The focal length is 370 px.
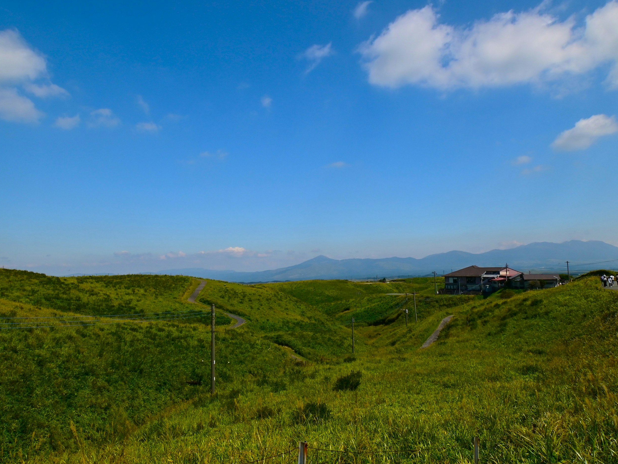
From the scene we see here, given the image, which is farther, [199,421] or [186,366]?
[186,366]

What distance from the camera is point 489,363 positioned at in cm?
2329

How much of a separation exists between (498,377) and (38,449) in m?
20.8

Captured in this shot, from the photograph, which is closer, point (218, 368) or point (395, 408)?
point (395, 408)

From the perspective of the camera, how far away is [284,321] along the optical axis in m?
55.1

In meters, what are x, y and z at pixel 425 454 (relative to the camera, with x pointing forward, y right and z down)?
(6.63, 2.04, 3.92)

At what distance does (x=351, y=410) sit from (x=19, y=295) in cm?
4330

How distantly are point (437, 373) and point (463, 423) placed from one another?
13.0 meters

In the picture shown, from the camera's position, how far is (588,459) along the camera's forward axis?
528 centimetres

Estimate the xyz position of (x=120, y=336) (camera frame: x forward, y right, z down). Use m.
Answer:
(28.92, -14.97, 8.35)

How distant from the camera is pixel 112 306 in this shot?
43.5 metres

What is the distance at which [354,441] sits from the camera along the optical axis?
7285 millimetres

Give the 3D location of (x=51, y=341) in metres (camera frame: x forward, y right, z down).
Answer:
(24.31, -17.26, 7.39)

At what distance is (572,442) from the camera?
6183mm

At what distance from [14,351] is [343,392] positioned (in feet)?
63.0

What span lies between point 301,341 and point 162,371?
22.1 m

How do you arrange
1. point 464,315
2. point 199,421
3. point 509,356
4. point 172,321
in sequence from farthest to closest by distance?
point 464,315 → point 172,321 → point 509,356 → point 199,421

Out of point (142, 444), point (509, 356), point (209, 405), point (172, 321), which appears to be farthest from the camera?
point (172, 321)

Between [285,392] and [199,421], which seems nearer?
[199,421]

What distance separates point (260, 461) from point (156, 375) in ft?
73.6

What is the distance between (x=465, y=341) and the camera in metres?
35.6

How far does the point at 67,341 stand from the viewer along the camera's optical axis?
2500 cm

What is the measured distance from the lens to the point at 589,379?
42.2 feet
